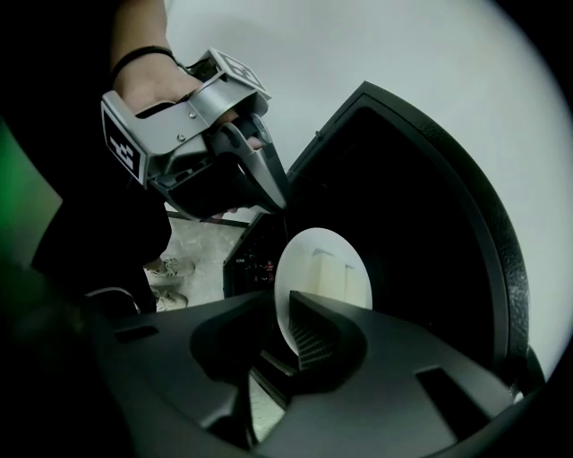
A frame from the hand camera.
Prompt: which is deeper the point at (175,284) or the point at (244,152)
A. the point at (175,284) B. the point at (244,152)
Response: A.

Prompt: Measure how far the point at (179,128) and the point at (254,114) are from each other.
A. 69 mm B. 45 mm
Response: A.

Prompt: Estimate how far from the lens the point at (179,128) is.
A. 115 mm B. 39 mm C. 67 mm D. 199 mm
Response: C.

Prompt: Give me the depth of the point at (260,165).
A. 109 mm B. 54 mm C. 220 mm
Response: A.

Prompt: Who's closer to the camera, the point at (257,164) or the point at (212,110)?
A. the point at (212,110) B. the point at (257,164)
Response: A.

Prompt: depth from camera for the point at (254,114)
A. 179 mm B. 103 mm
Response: B.

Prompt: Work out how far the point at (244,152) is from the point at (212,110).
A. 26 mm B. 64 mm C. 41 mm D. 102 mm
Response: C.

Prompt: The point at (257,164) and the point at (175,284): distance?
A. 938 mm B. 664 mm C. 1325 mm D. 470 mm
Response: A.

